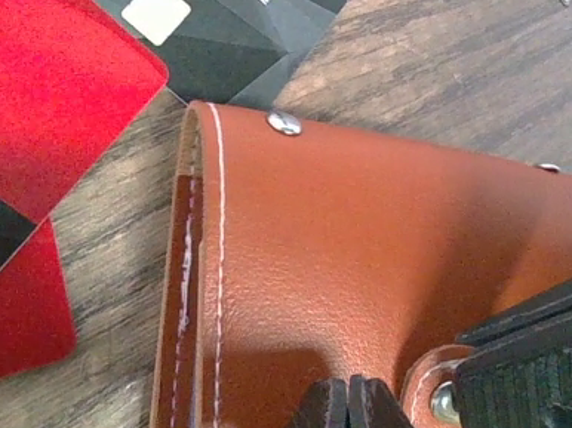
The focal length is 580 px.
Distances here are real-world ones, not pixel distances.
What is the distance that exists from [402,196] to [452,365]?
0.03 m

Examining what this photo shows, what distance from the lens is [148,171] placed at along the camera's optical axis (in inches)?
4.14

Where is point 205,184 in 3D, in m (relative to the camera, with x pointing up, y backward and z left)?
(0.005, -0.097, 0.013)

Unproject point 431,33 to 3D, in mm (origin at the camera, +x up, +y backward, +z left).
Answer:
(45, -139, -36)

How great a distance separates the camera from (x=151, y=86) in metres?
0.11

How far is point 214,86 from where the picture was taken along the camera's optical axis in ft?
0.37

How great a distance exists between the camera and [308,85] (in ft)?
0.40

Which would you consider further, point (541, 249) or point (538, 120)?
point (538, 120)

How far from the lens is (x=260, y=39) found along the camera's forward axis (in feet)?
0.39

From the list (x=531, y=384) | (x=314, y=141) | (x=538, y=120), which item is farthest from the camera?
(x=538, y=120)

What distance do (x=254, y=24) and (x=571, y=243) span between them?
87 mm

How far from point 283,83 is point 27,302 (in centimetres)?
6.2

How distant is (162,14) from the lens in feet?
0.36

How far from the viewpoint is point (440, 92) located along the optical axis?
0.14m

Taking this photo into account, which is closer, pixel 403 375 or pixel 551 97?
pixel 403 375

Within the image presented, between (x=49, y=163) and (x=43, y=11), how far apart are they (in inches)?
1.02

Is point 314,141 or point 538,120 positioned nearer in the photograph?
point 314,141

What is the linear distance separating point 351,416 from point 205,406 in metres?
0.02

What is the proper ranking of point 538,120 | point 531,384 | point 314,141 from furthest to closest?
point 538,120 → point 314,141 → point 531,384

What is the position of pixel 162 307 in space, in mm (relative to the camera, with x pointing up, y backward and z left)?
(-16, -100, 21)

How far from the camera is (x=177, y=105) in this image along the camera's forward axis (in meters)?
0.11

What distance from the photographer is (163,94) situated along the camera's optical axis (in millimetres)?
108

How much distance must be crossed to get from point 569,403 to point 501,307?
0.088ft
